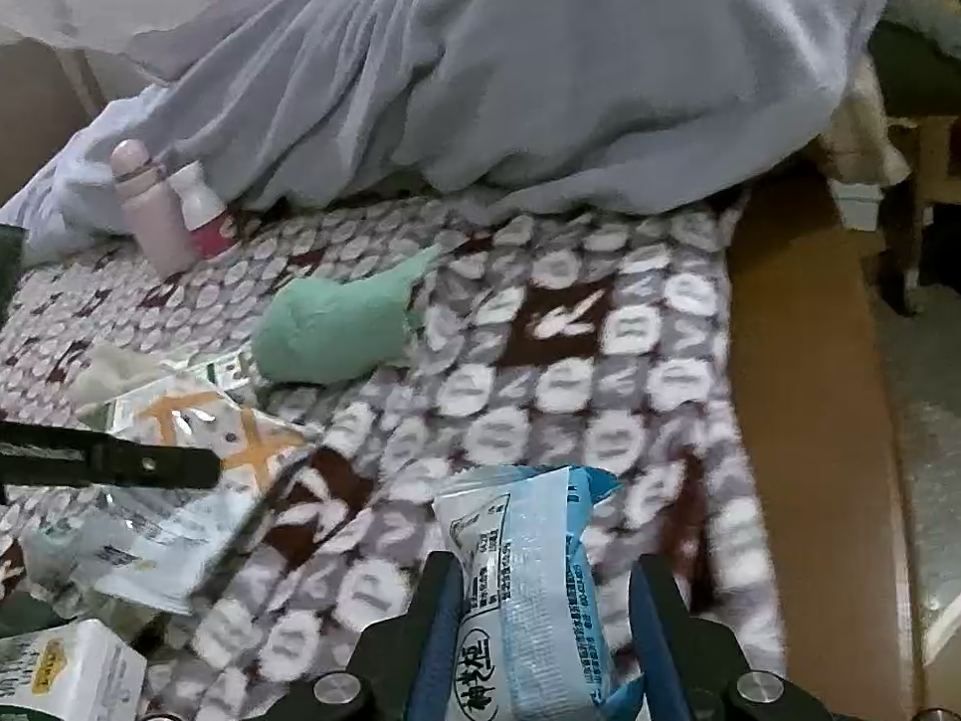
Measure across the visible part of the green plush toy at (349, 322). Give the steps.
True size ≈ 5.0 cm
Endpoints: (340, 282), (362, 377)
Size in the image = √((362 - 340)² + (377 - 282)²) = 98 px
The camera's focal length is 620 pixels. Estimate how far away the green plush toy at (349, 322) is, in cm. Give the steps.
Depth = focal length × true size / size in the image = 620 × 5.0 / 98 = 31.6 cm
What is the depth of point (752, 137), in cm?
26.4
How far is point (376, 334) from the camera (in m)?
0.286
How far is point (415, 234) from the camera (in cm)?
41.9
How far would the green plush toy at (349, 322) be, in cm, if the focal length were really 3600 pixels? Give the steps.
Depth = focal length × true size / size in the image = 3600 × 5.0 / 98 = 183.7 cm
